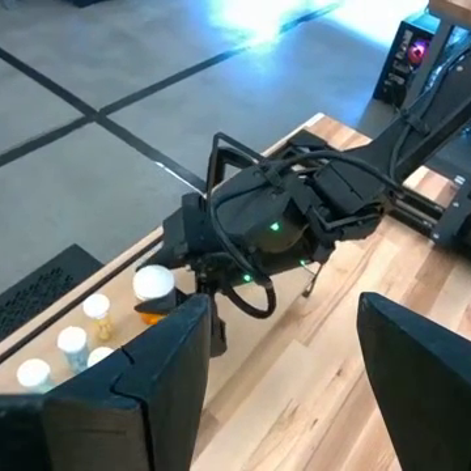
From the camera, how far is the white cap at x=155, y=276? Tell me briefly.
Roughly 46.8 centimetres.

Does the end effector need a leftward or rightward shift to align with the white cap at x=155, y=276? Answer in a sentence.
I'd say left.

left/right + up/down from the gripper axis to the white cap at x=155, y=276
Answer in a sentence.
Move the gripper 11.0 centimetres to the left and 14.3 centimetres down.

